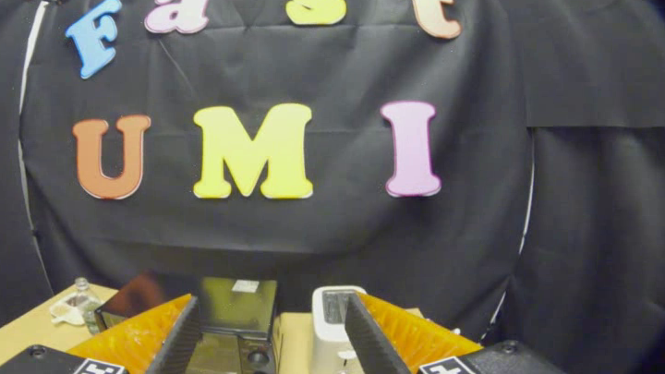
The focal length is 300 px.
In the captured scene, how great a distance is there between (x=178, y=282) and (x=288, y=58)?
746 millimetres

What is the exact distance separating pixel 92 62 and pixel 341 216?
3.453 ft

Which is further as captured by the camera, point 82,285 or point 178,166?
point 178,166

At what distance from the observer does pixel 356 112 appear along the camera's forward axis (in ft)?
2.709

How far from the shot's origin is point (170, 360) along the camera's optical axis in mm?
80

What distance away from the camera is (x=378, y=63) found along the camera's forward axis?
0.814m

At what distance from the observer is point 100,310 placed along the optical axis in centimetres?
37.1

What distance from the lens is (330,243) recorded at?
0.846 meters

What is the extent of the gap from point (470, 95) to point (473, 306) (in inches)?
31.49

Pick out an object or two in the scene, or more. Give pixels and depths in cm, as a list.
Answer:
- toaster [335, 333]: 47.4 cm
- oven [235, 333]: 40.6 cm

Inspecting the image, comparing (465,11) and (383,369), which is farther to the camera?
(465,11)

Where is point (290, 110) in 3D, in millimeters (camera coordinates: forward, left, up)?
(818, 114, 250)

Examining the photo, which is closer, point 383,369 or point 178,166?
point 383,369

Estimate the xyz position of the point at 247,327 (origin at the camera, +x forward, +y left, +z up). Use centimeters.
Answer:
(42.5, 12.8, -26.7)

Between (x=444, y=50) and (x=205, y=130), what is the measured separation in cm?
81.4

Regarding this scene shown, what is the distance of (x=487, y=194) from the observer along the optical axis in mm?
859

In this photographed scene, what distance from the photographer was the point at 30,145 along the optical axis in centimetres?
70.5

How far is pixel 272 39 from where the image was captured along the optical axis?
0.786 m
